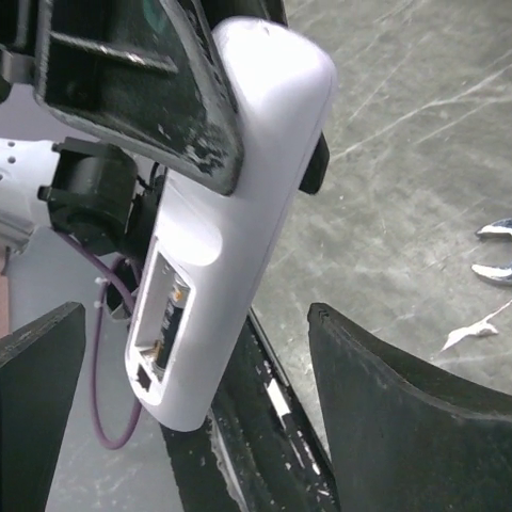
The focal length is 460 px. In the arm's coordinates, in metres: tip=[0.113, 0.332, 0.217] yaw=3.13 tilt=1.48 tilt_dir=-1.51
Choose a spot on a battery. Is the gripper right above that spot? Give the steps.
Battery: pixel (176, 301)
Spot straight below the gripper: (194, 311)
Error right in the image ≈ -0.003 m
Error up in the image ≈ 0.002 m
Image right, in the arm's axes = (cos(yaw), sin(yaw)) = (cos(3.13), sin(3.13)) = (-1.000, 0.012)
Image up, in the arm's axes = (-sin(yaw), cos(yaw)) = (-0.012, -1.000)
Move = error right * image right + error up * image up = -0.003 * (-1.000, 0.012) + 0.002 * (-0.012, -1.000) = (0.003, -0.002) m
Target = tip + move = (0.113, 0.332) + (0.003, -0.002) = (0.116, 0.330) m
Length of the move = sqrt(0.003^2 + (-0.002)^2) = 0.004 m
Lined up (within 0.02 m)? 0.004 < 0.02, so yes
